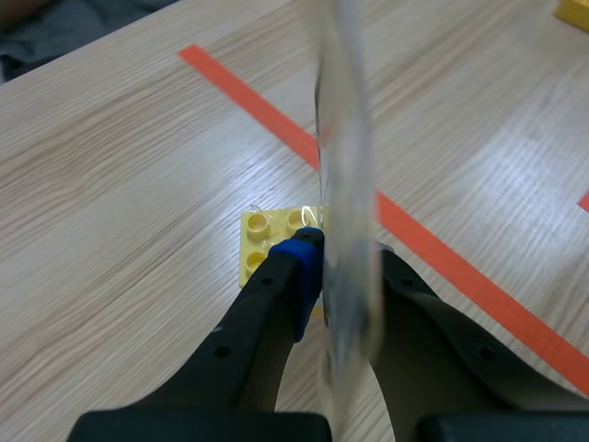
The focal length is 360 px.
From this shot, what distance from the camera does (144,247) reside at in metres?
0.23

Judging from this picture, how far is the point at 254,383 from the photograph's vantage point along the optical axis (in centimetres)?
7.5

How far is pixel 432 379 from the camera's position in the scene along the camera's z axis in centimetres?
8.2

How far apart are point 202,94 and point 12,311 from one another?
0.20 metres

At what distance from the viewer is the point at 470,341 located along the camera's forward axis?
0.07 meters

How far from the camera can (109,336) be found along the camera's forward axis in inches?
7.97

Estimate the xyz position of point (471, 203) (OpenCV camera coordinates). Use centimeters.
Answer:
(12.1, -1.8, 25.1)

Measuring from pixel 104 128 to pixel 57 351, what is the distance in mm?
159

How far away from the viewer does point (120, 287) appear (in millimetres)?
215

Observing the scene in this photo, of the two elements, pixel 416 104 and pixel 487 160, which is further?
pixel 416 104

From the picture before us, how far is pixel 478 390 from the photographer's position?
6.6 cm

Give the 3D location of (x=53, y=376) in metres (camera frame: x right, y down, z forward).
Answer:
(-0.131, 0.079, 0.192)

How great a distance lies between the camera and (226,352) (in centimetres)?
7.7

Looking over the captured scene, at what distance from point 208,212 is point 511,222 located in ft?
0.67

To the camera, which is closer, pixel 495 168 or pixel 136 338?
pixel 136 338

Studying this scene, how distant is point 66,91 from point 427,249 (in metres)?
0.30

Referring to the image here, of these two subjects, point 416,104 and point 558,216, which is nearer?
point 558,216
